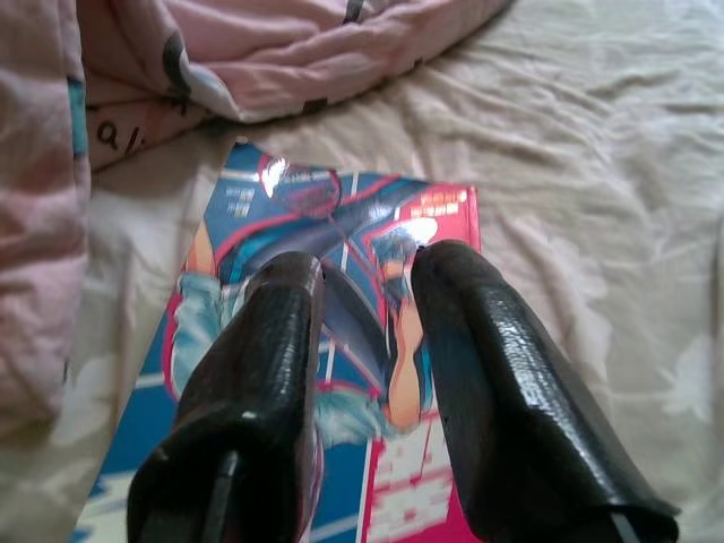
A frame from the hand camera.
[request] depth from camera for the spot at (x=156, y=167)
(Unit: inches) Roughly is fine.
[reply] 11 in
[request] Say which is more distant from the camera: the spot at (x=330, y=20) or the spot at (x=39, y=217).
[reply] the spot at (x=330, y=20)
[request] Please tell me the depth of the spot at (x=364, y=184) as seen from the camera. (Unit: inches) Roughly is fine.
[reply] 10 in
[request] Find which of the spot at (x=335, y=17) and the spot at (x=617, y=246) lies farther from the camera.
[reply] the spot at (x=335, y=17)
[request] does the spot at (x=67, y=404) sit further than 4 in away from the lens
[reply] yes
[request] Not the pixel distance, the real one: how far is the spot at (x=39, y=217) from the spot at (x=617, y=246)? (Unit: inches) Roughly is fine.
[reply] 12 in
